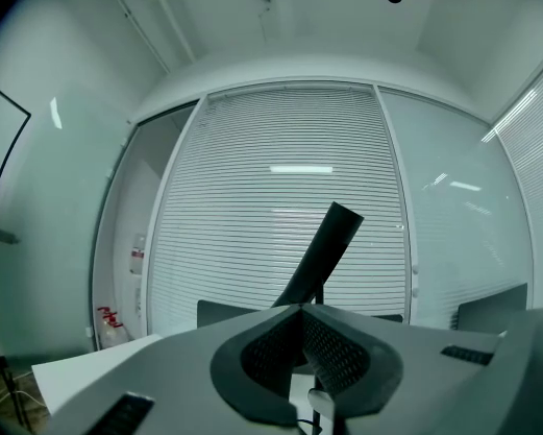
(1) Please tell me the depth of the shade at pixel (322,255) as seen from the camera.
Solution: 17.8 centimeters
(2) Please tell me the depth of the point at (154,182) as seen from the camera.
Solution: 154.2 centimeters
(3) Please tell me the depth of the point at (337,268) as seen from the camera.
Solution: 54.0 centimeters
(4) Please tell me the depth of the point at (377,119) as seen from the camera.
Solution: 70.5 centimeters
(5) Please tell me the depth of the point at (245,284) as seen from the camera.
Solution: 59.7 centimeters
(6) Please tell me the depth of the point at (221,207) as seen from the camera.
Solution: 72.5 centimeters
